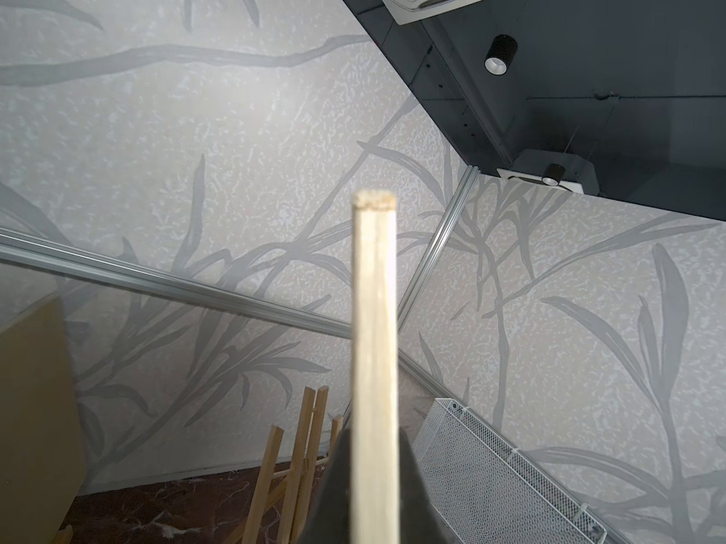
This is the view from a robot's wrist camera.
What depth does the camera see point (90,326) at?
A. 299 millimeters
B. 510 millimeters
B. 510 millimeters
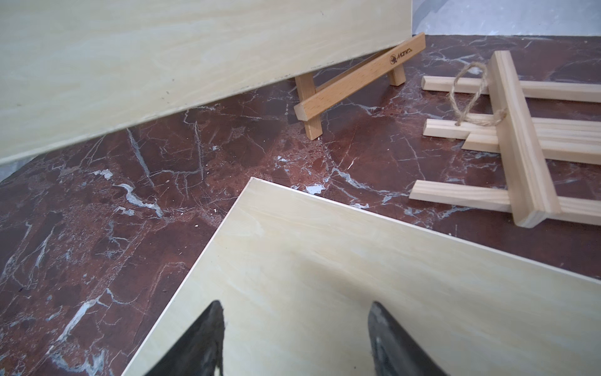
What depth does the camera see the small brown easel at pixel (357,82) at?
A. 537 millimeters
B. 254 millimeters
B. 254 millimeters
